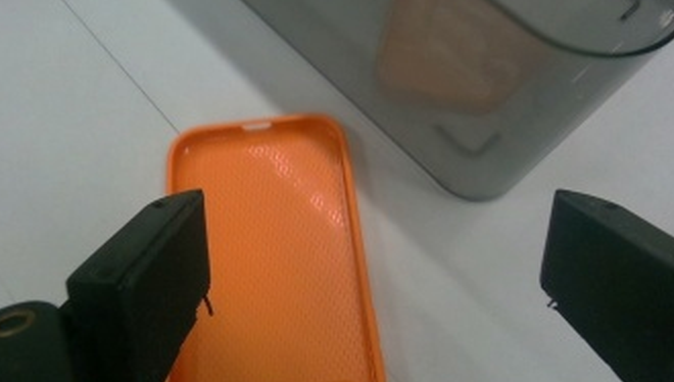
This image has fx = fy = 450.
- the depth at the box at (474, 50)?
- 11.1 cm
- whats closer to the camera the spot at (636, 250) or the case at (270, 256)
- The spot at (636, 250)
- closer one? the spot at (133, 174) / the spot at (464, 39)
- The spot at (464, 39)
